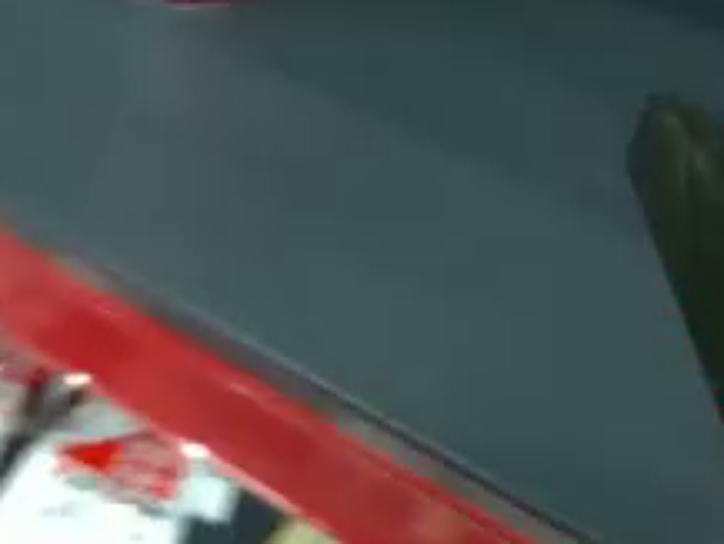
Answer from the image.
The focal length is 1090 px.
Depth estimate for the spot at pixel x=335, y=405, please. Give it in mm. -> 373
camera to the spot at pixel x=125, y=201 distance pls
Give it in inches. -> 16.0
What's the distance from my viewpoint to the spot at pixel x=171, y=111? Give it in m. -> 0.442
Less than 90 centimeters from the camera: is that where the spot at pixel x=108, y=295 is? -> Yes
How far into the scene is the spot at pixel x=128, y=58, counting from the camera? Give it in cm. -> 45.7
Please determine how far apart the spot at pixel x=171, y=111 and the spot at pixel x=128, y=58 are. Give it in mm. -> 37
